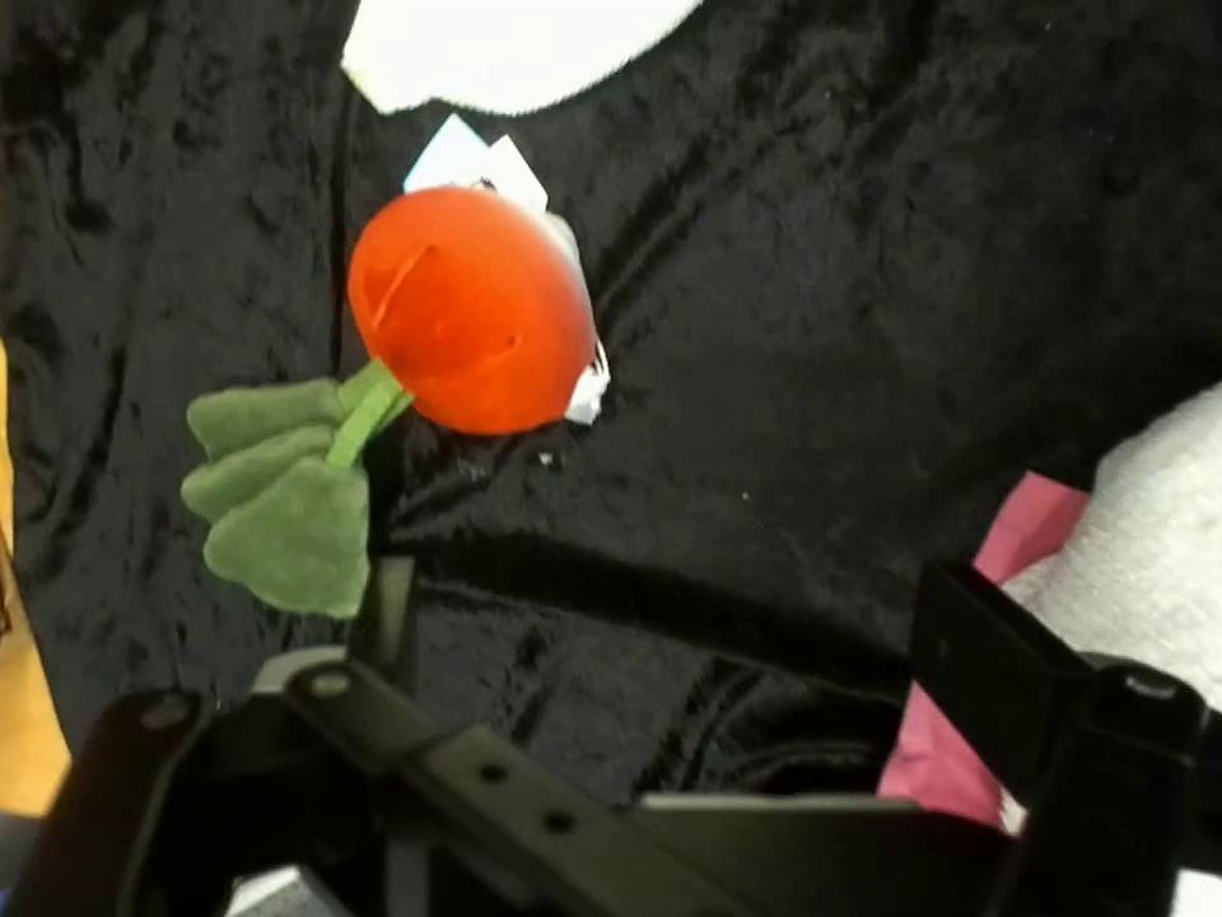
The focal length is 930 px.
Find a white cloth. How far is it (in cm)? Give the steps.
Pixel: (497, 55)
Opposite edges: (344, 57), (635, 57)
Apparent size = 635 - 344 = 291 px
Physical size: about 10.1 cm
Distance from the camera = focal length * physical size / apparent size = 930 * 10.1 / 291 = 32.3 cm
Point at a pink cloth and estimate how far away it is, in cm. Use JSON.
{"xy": [938, 774], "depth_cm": 30.7}
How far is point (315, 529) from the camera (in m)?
0.341
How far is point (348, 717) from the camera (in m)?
0.108
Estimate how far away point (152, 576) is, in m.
0.427
